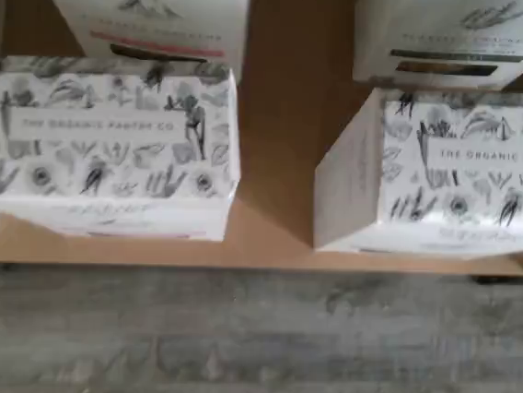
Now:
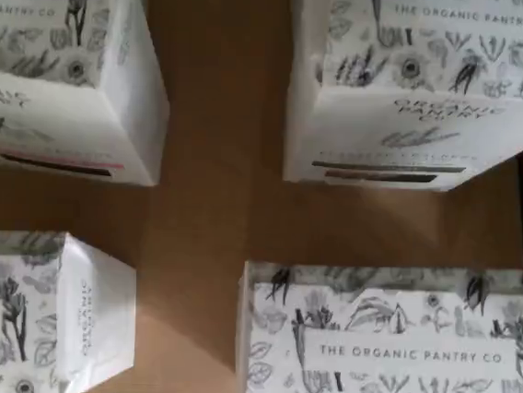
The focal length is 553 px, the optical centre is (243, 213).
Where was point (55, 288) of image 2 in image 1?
[226, 103]
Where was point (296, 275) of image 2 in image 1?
[419, 96]
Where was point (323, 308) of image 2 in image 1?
[442, 121]
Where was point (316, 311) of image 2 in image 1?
[436, 123]
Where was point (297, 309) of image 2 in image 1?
[421, 122]
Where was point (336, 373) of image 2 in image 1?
[453, 171]
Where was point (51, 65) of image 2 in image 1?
out of view
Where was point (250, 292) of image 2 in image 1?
[381, 110]
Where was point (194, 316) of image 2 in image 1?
[276, 197]
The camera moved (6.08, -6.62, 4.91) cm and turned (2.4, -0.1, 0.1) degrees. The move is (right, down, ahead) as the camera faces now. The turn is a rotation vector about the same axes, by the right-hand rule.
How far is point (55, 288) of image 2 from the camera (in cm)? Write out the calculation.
Same point in image 1: (226, 103)
Lens distortion: small
Without the rotation = (226, 103) rotated by (-2.4, 0.1, -0.1) degrees = (227, 127)
Shift in x = 227 - 55 = 172 px
Pixels from centre = 227 - 243 = -16 px
Depth = (focal length · move right - pixels from centre · move ahead) / shift = (553 · 6.08 - (-16) · 4.91) / 172 = (3362.24 - (-78.56)) / 172 = 3440.8 / 172 = 20.0 cm
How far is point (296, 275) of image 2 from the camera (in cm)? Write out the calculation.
Same point in image 1: (419, 96)
Lens distortion: small
Without the rotation = (419, 96) rotated by (-2.4, 0.1, -0.1) degrees = (418, 120)
Shift in y = 120 - 275 = -155 px
Pixels from centre = 120 - 213 = -93 px
Depth = (focal length · move down - pixels from centre · move ahead) / shift = (553 · (-6.62) - (-93) · 4.91) / (-155) = (-3660.86 - (-456.63)) / (-155) = -3204.23 / (-155) = 20.7 cm
